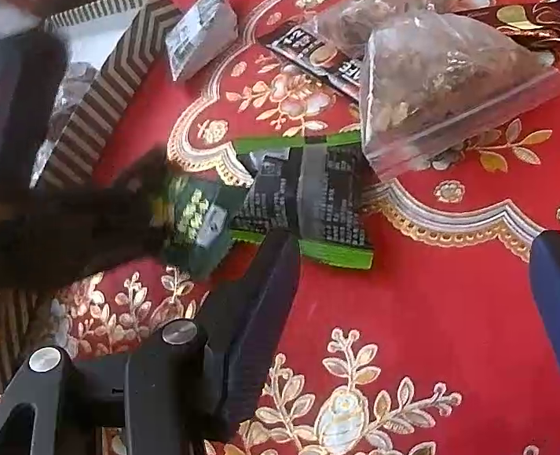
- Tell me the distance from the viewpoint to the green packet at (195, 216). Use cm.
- About 23.6cm from the camera.
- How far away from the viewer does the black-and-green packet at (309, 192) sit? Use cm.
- It's about 19.4cm away.
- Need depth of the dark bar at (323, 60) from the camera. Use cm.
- The camera is 24.0cm from the dark bar at (323, 60).
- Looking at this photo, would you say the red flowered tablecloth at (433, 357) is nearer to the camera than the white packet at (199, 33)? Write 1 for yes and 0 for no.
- 1
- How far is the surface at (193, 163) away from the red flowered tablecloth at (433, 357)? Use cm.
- That's roughly 17.1cm.
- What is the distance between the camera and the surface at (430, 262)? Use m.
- About 0.179m from the camera.
